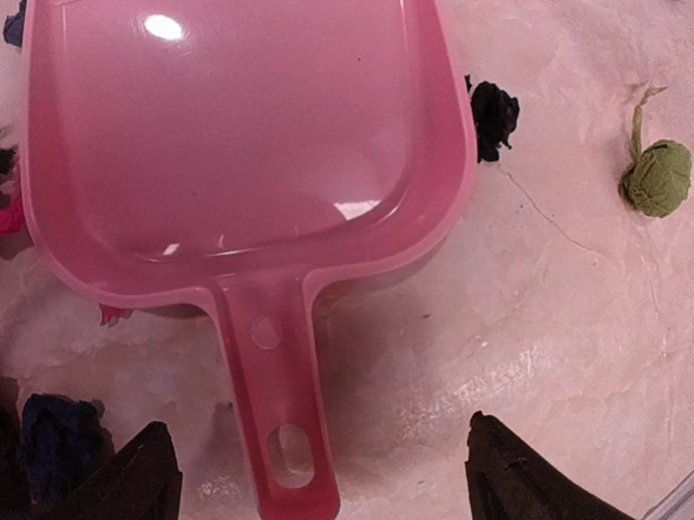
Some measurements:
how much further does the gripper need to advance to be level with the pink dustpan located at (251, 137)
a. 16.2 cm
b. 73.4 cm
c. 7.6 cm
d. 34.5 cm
c.
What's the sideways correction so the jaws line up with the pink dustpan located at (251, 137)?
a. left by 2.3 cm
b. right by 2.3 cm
a.
